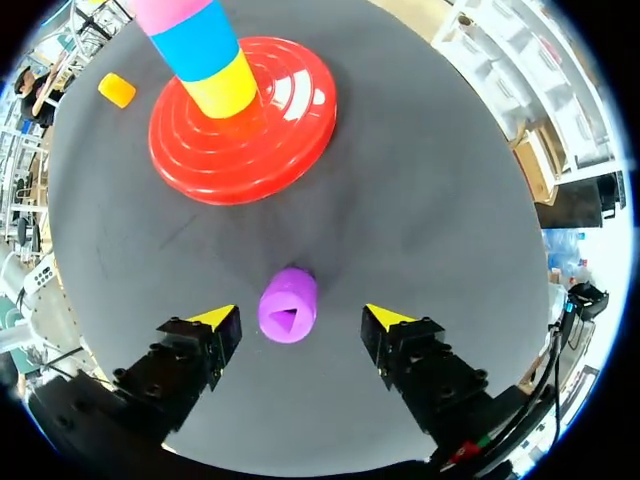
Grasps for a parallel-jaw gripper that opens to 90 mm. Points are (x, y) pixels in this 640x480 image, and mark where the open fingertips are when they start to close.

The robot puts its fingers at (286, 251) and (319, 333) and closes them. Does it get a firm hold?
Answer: Yes

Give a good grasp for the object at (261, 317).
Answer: [[253, 284], [330, 308]]

